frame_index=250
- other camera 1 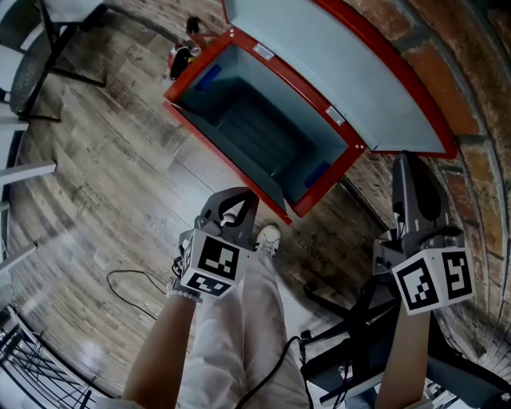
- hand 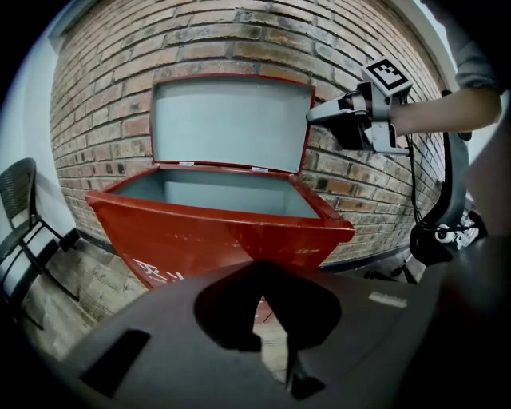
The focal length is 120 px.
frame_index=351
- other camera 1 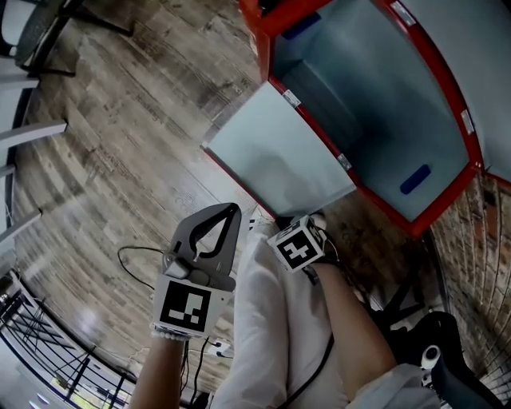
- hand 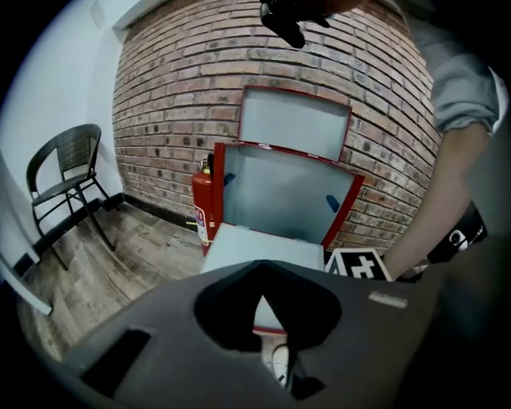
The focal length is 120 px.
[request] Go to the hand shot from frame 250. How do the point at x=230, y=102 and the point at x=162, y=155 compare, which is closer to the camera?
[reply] point at x=230, y=102
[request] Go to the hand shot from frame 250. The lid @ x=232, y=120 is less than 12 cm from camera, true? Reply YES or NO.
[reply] NO
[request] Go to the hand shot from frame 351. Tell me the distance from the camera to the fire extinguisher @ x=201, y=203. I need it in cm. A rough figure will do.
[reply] 38
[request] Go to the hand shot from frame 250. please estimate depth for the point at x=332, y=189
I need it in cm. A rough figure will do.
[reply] 33
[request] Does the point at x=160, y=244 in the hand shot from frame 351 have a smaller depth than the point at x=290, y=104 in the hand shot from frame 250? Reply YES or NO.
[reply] NO
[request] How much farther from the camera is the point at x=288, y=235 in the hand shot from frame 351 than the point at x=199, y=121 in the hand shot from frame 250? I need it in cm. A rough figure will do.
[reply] 31
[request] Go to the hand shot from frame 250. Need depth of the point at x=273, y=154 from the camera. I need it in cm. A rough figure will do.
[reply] 27
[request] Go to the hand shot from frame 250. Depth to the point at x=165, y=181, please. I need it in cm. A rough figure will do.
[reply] 26
